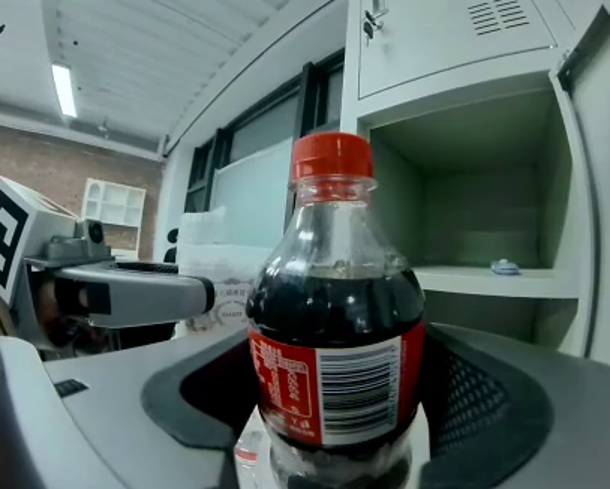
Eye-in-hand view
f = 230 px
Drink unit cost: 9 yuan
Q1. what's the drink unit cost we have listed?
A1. The listed drink unit cost is 9 yuan.

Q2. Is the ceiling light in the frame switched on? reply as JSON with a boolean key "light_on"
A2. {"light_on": true}

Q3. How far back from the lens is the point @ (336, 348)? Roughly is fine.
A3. 0.05m.

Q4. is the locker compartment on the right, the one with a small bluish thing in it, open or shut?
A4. It's open.

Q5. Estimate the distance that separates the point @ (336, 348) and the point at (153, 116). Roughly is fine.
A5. 3.68m.

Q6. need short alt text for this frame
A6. A bottle of dark soda with a red cap held up close in front of a gripper camera, with open lockers behind it.

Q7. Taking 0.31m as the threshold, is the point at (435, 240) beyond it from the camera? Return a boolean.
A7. True

